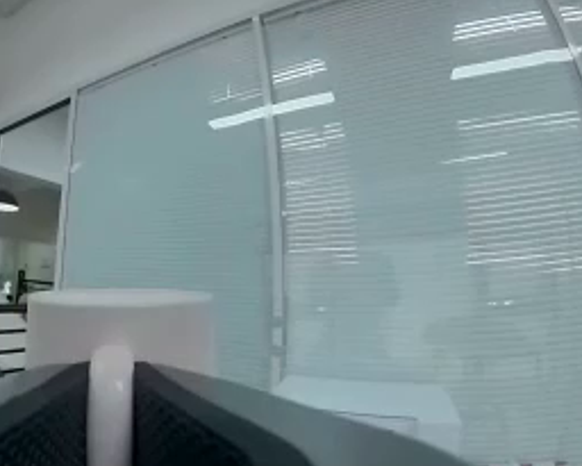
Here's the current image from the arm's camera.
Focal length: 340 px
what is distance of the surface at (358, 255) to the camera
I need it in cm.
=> about 129.5 centimeters
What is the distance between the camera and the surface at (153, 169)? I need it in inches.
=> about 60.4 inches
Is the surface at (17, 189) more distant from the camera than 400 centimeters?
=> no
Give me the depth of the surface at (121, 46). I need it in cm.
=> about 167.6 centimeters
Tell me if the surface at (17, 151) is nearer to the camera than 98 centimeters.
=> no
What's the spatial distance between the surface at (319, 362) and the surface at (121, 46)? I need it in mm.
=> about 1916 millimeters
